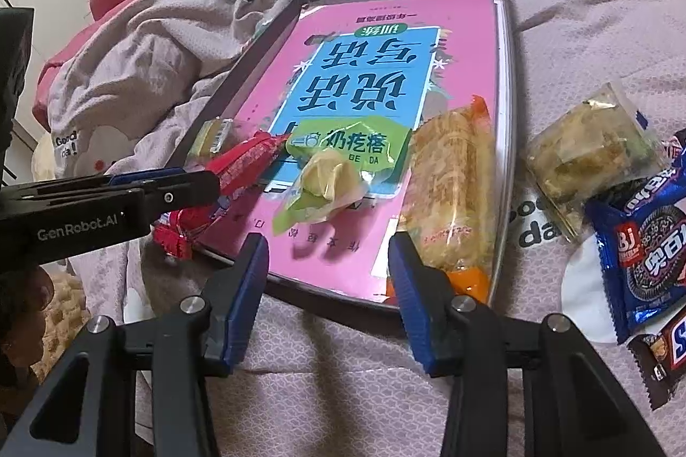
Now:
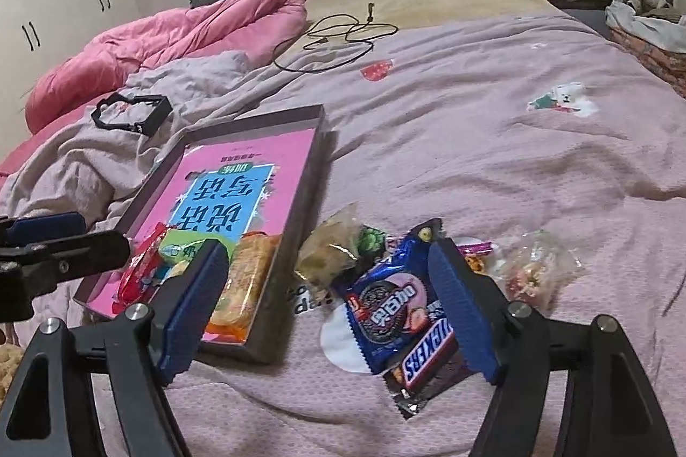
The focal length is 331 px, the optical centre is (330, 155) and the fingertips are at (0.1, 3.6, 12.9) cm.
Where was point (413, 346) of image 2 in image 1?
out of view
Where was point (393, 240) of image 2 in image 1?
[665, 148]
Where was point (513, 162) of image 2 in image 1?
out of view
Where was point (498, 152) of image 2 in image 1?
out of view
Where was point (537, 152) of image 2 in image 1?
out of view
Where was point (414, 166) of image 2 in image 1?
[629, 55]
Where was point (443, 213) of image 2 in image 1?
out of view
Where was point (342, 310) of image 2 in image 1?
[593, 245]
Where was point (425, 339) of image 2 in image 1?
out of view
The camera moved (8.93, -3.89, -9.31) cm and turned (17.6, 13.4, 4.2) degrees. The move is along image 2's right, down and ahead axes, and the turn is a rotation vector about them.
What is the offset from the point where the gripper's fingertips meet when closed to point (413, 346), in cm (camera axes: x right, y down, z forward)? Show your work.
Same point in image 1: out of view, so can't triangulate
Depth by eye ~ 17.1 cm
Right of the camera ~ 4.9 cm
Down from the camera ~ 11.5 cm
From the fingertips = (right, down, depth) - fingertips = (4.9, 11.5, 17.1) - (0.1, 3.6, 12.9) = (4.8, 7.9, 4.2) cm
If I closed now, would that point be between the fingertips? no
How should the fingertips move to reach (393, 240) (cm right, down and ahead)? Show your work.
Same point in image 1: (665, 148)
Lens distortion: too large to triangulate
Depth by eye ~ 22.1 cm
Right of the camera ~ 4.4 cm
Down from the camera ~ 5.9 cm
From the fingertips = (right, down, depth) - fingertips = (4.4, 5.9, 22.1) - (0.1, 3.6, 12.9) = (4.3, 2.3, 9.2) cm
If I closed now, would that point be between the fingertips? no
